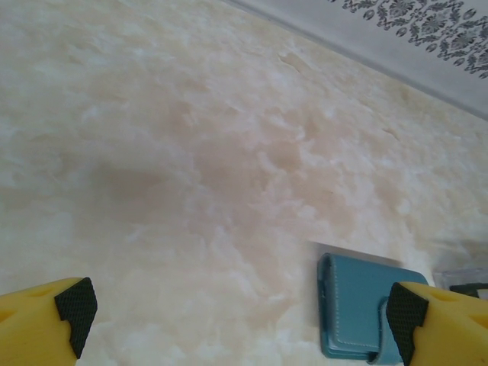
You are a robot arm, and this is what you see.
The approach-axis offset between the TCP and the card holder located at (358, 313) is 9.4 cm.
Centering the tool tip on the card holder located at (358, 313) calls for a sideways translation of 9.1 cm to the right.
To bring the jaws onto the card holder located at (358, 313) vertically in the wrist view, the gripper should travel 11.7 cm down.
